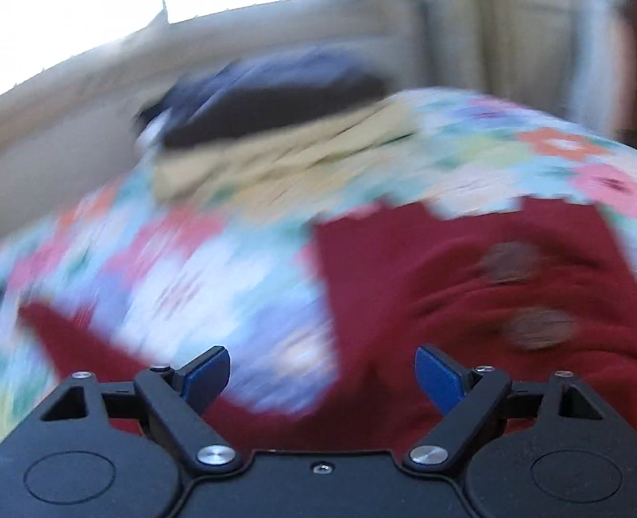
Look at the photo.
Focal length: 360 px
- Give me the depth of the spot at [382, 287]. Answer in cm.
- Its depth is about 29.6 cm.
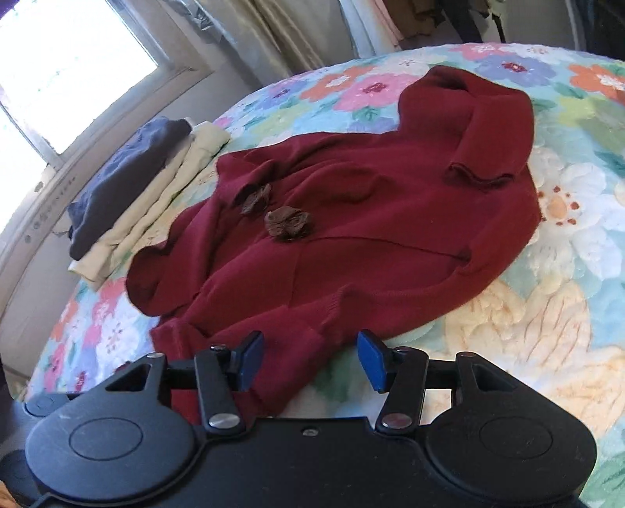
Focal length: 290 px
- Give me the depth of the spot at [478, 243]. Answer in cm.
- Its depth is about 15.8 cm.
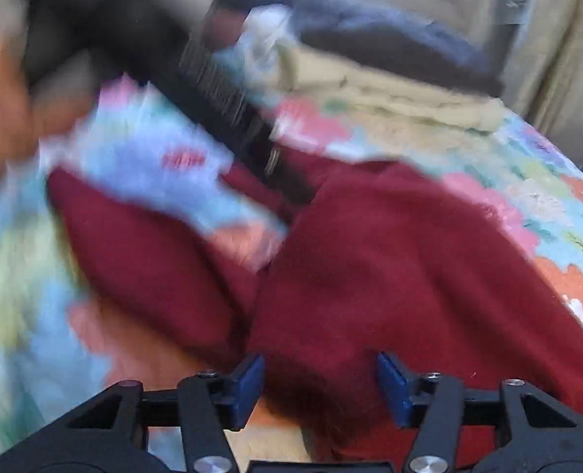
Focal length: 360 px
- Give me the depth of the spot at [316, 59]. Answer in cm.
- Its depth is about 49.1 cm.
